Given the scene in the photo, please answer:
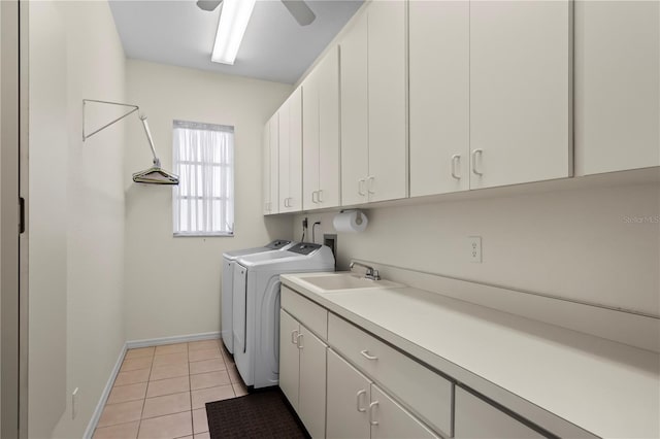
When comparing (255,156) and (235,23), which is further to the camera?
(255,156)

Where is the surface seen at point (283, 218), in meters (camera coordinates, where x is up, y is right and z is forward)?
(0.01, -0.56, 3.94)

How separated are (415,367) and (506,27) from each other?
1079 millimetres

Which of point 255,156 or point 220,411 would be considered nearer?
point 220,411

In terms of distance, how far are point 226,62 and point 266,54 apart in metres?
0.41

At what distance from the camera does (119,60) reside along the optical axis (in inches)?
114

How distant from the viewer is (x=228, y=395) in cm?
240

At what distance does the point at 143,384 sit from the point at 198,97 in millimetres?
2758

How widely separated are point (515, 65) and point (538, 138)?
0.81 feet

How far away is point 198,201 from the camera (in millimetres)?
3547

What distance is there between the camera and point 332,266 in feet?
8.64

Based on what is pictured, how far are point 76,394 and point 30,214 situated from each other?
1145mm

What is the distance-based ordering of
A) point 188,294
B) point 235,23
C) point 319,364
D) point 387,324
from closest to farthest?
1. point 387,324
2. point 319,364
3. point 235,23
4. point 188,294

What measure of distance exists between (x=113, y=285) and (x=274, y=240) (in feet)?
5.38

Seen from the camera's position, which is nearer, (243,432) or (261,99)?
(243,432)

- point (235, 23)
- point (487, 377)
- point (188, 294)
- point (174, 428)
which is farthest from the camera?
point (188, 294)

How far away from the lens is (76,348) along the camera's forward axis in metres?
1.63

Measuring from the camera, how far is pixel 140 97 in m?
3.33

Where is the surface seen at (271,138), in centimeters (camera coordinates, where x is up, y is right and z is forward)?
(84, -60, 343)

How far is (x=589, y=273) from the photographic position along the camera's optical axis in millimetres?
1073

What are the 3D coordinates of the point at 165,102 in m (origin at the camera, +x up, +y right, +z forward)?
(1.20, -1.69, 3.42)

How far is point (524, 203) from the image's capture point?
129 centimetres

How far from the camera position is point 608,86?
78cm
